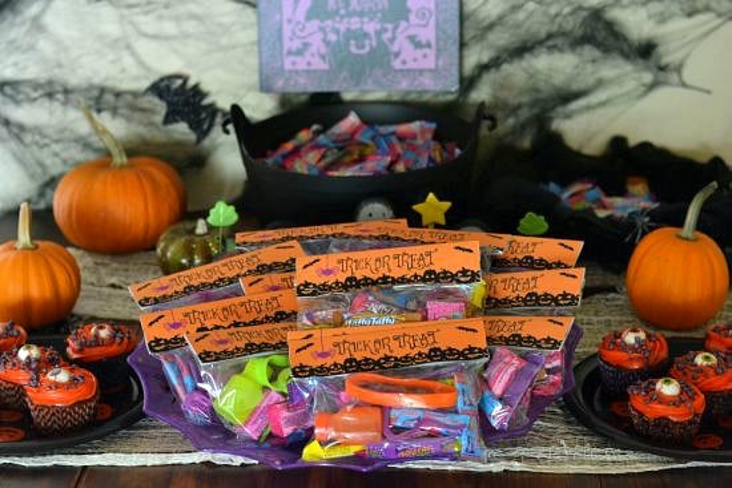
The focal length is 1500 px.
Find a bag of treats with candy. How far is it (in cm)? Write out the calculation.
Pixel: (502, 247)
Edge pixels: (389, 232), (578, 257)
Apparent span = sqrt((578 - 389)**2 + (257 - 232)**2) = 191 px
Real span ~ 14.5 cm
Depth = focal length * real span / apparent span = 1500 * 14.5 / 191 = 113.9 cm
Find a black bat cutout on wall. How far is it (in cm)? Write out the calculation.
Pixel: (185, 104)
Edge pixels: (157, 80), (212, 129)
Apparent span = sqrt((212 - 157)**2 + (129 - 80)**2) = 74 px
Real span ~ 7.3 cm
Depth = focal length * real span / apparent span = 1500 * 7.3 / 74 = 148.0 cm
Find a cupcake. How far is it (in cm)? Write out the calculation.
Pixel: (666, 410)
Edge pixels: (628, 399), (700, 419)
Apparent span = sqrt((700 - 628)**2 + (419 - 399)**2) = 75 px
Real span ~ 5.2 cm
Depth = focal length * real span / apparent span = 1500 * 5.2 / 75 = 104.0 cm
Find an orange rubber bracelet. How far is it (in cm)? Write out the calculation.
Pixel: (403, 394)
Edge pixels: (346, 386), (457, 398)
Apparent span = sqrt((457 - 346)**2 + (398 - 386)**2) = 112 px
Real span ~ 7.6 cm
Depth = focal length * real span / apparent span = 1500 * 7.6 / 112 = 101.8 cm
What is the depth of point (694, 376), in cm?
107.3
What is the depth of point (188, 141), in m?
1.50
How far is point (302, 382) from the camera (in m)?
1.04
